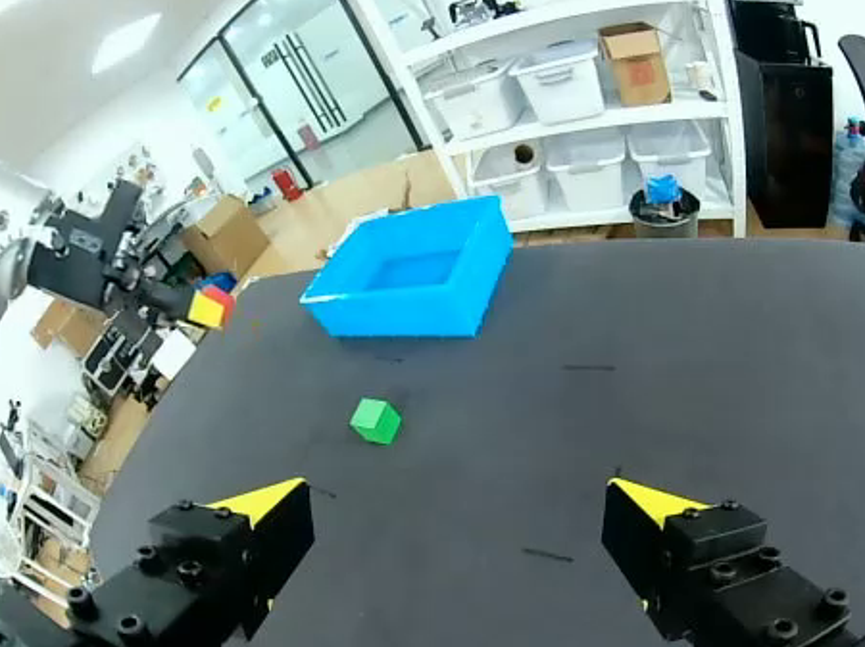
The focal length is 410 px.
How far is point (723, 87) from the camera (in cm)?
93.7
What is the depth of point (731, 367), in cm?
27.9
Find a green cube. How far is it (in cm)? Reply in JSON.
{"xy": [375, 421], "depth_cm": 34.8}
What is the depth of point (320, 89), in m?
3.109
